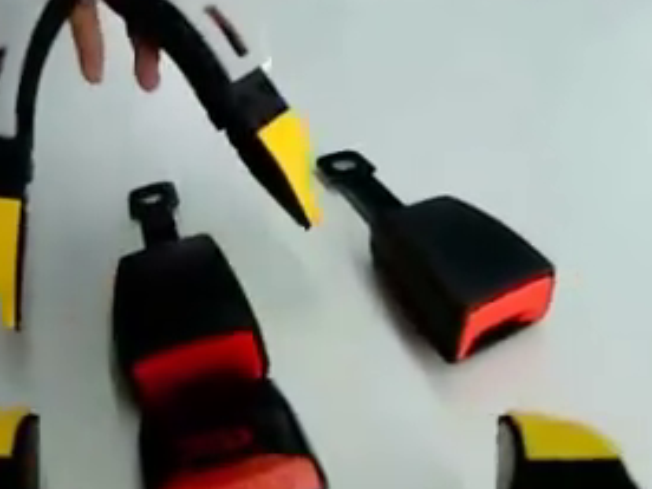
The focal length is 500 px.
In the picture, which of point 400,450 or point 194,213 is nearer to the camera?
point 400,450

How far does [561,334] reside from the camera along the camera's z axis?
185 mm

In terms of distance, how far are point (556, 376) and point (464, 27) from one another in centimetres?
45.6

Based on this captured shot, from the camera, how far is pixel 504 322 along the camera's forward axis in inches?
6.78

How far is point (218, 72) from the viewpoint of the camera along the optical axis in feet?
0.61

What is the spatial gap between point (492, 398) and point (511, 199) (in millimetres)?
126

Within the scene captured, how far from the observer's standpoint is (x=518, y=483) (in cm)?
7.8

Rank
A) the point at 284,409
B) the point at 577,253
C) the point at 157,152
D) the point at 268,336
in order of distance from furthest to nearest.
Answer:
1. the point at 157,152
2. the point at 577,253
3. the point at 268,336
4. the point at 284,409

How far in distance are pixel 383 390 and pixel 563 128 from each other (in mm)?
246

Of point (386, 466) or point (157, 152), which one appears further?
point (157, 152)

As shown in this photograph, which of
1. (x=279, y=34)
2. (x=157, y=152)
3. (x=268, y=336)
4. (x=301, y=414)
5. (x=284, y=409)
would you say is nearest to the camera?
(x=284, y=409)

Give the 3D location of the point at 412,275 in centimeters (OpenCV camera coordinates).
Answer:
(3.3, 1.2, 18.5)

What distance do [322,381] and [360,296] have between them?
4.5 centimetres

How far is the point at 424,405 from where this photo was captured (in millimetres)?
166

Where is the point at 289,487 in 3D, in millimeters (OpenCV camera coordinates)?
(-8, 65, 120)

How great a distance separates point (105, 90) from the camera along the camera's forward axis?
16.49 inches

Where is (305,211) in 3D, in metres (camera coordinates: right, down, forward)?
(-0.008, -0.014, 0.209)

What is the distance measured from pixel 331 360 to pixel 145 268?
0.08 m

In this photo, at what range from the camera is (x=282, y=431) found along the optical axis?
0.425 ft

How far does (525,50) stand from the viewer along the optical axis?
45.1cm

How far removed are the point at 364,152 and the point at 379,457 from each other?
195 millimetres

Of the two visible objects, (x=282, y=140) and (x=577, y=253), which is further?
(x=577, y=253)

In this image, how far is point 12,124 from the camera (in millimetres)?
147
